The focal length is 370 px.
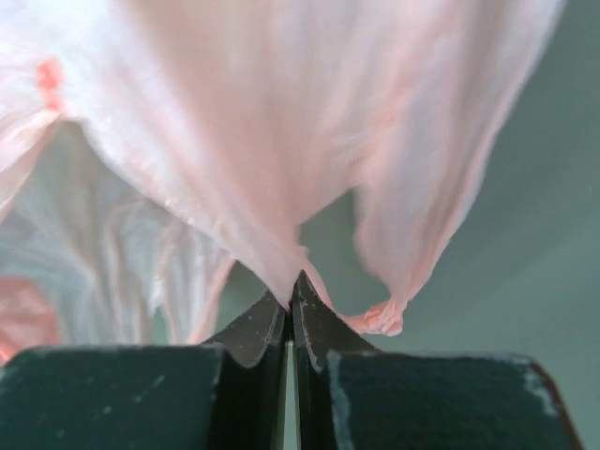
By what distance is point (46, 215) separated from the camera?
8.72 inches

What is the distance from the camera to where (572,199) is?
20.9cm

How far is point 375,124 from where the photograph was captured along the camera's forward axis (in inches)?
8.21

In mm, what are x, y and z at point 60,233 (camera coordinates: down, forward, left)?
(4, 227, 149)

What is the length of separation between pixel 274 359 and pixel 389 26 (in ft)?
0.59

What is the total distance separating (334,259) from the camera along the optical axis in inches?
9.63

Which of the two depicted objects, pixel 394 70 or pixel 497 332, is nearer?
pixel 394 70

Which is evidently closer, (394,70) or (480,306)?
(394,70)

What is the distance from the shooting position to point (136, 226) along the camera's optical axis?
9.35 inches

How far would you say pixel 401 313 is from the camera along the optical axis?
9.47 inches

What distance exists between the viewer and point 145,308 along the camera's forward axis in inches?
9.39

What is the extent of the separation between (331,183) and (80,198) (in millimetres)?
160

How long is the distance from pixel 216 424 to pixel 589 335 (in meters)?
0.26

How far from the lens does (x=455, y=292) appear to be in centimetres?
23.2

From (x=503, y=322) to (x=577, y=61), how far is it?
0.510 ft

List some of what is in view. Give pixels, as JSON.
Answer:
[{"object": "plastic bag", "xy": [282, 131]}]

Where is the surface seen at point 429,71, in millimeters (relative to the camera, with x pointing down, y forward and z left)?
(-83, 194, -69)
